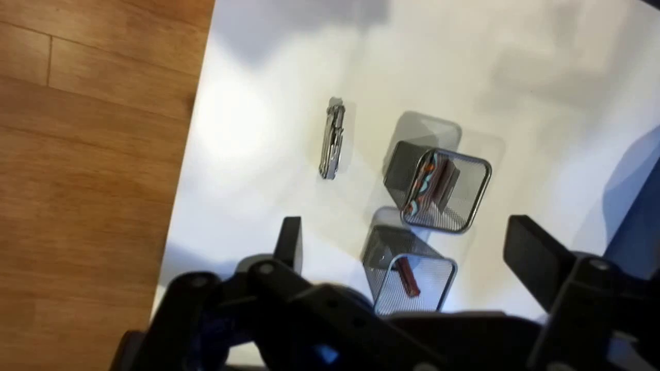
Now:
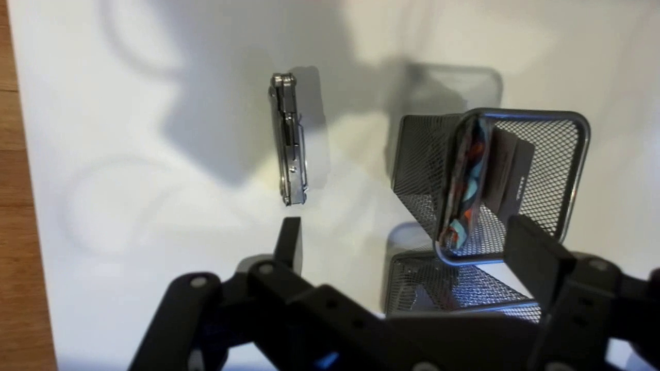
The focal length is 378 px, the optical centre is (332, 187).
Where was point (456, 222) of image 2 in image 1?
[413, 202]
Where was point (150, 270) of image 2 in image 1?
[233, 200]
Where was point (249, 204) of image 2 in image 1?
[299, 174]
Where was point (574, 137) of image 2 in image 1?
[484, 172]
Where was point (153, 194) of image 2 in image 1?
[248, 156]
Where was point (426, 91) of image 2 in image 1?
[416, 128]
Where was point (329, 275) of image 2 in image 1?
[333, 230]
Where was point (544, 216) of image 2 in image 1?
[461, 211]
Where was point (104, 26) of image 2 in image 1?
[250, 60]
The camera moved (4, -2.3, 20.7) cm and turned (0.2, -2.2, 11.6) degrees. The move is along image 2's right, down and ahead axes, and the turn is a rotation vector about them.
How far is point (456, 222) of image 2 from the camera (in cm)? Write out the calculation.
In image 1: (413, 202)
Lens distortion: small
With the camera's turn undone = (413, 202) rotated by (-0.2, 2.2, -11.6) degrees = (430, 185)
Shift in y = 185 - 222 = -37 px
Pixels from centre = 185 - 187 = -2 px
Depth = (focal length * move down - pixels from centre * move ahead) / shift = (378 * (-2.3) - (-2) * 20.7) / (-37) = (-869.4 - (-41.4)) / (-37) = -828 / (-37) = 22.4 cm
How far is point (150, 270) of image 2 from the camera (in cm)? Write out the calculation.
In image 1: (233, 200)
Lens distortion: small
With the camera's turn undone = (233, 200) rotated by (-0.2, 2.2, -11.6) degrees = (253, 219)
Shift in x = 253 - 150 = 103 px
Pixels from centre = 253 - 332 = -79 px
Depth = (focal length * move right - pixels from centre * move ahead) / shift = (378 * 4 - (-79) * 20.7) / 103 = (1512 - (-1635.3)) / 103 = 3147.3 / 103 = 30.6 cm
